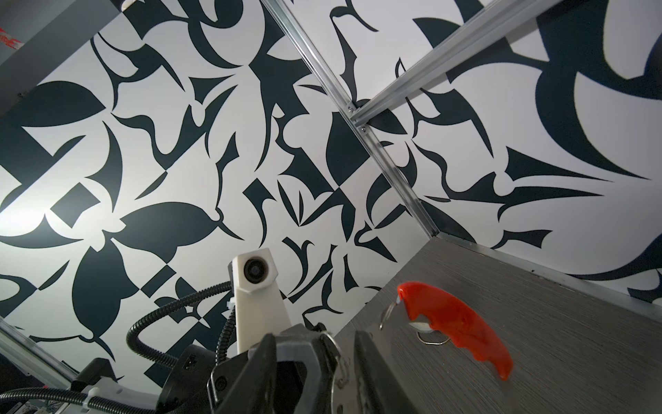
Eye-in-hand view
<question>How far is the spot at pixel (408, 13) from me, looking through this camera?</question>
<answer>~332 mm</answer>
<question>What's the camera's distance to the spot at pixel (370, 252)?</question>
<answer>~743 mm</answer>
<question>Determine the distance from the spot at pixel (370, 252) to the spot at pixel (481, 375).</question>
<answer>~403 mm</answer>
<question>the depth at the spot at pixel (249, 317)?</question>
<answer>~194 mm</answer>
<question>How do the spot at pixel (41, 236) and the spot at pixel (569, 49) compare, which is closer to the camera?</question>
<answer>the spot at pixel (569, 49)</answer>
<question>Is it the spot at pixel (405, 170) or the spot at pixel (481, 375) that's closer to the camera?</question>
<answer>the spot at pixel (481, 375)</answer>
